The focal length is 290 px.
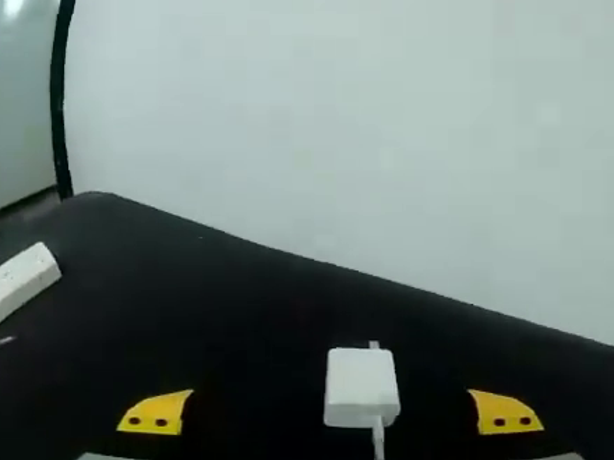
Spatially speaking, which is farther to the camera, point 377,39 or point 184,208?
point 184,208

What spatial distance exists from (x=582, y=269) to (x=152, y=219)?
580 mm

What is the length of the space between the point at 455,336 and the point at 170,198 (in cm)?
45.1

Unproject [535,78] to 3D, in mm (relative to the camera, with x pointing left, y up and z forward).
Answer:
(-181, 133, 164)

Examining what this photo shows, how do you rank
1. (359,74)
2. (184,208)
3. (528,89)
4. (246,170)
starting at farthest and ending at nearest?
1. (184,208)
2. (246,170)
3. (359,74)
4. (528,89)

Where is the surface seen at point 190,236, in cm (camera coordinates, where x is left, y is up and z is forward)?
(16.3, -0.6, 38.9)

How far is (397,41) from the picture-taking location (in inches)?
8.42

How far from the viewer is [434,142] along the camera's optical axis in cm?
23.3

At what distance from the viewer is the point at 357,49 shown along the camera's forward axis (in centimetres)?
23.4

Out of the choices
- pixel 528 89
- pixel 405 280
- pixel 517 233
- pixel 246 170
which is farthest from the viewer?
pixel 246 170

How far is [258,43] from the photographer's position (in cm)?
27.9

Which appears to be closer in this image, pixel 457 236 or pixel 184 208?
pixel 457 236

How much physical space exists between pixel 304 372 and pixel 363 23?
300 mm

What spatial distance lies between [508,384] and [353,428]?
12.7 cm

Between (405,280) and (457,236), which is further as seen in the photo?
(405,280)

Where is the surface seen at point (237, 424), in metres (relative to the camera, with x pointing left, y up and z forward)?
(0.045, -0.117, 0.148)

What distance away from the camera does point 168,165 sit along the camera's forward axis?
16.90 inches

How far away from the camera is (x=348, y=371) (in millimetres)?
159

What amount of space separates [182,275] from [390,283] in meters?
0.225

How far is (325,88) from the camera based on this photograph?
265 millimetres

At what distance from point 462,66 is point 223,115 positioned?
27.2 centimetres

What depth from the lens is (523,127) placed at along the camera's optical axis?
185 millimetres

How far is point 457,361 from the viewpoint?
0.191 m
